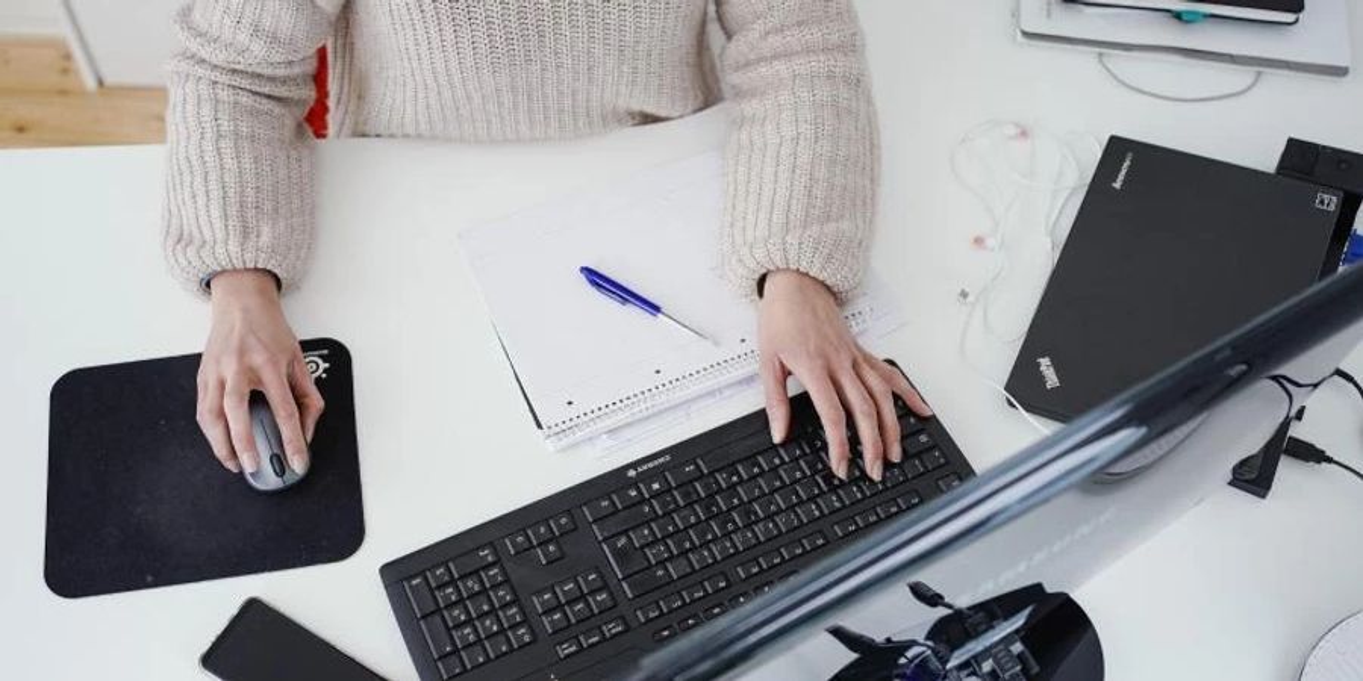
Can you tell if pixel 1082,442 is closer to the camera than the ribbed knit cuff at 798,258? yes
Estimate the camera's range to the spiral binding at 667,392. The depth is 163.3 cm.
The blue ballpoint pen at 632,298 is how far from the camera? The depth is 167.2 cm.
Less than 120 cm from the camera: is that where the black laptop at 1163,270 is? no
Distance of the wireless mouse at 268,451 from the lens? Approximately 157.2 cm.
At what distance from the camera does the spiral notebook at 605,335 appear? The depth is 166.1 cm.
